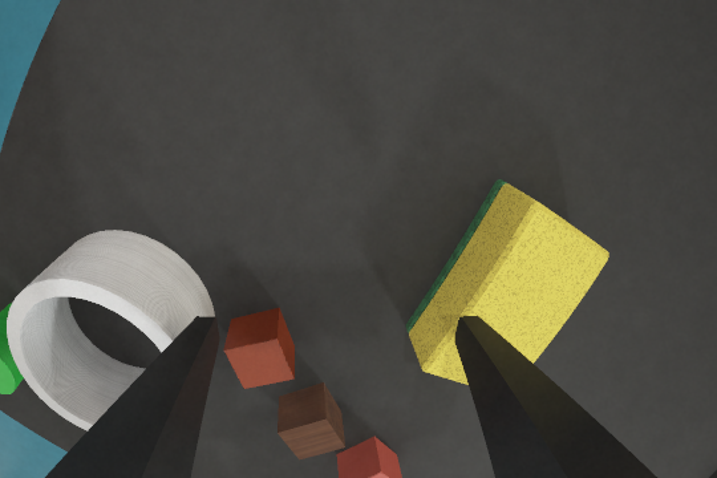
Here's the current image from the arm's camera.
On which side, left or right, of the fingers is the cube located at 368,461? Right.
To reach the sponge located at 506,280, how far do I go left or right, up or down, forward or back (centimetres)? Right: 6.7 centimetres; up: 1.6 centimetres; forward: 0.8 centimetres.
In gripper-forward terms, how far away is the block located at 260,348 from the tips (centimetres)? 1.4 centimetres.
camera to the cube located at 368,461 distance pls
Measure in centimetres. 21.4 centimetres.
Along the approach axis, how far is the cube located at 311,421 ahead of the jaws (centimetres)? 1.2 centimetres.
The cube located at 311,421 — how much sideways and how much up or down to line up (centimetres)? Left: 1.1 centimetres; down: 6.9 centimetres.
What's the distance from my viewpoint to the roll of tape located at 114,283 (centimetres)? 13.3 centimetres.
